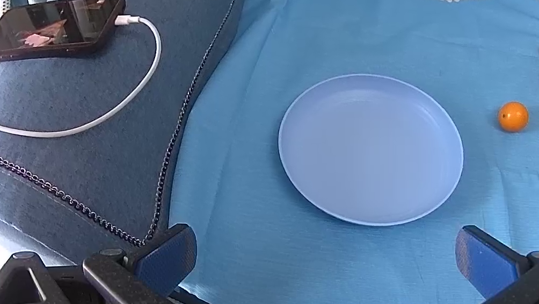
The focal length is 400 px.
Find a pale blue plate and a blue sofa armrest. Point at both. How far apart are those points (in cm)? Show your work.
Pale blue plate: at (371, 149), depth ≈ 42.4 cm
Blue sofa armrest: at (75, 196), depth ≈ 24.6 cm
Offset in the image plane ≈ 23.0 cm
Depth offset = 42.4 − 24.6 = 17.8 cm
Straight-line distance = √(offset in the image plane² + depth offset²) = √(23.0² + 17.8²) = 29.1 cm
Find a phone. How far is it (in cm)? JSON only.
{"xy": [70, 26], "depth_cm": 29.4}
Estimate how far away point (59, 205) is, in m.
0.233
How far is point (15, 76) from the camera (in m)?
0.263
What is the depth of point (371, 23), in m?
0.563
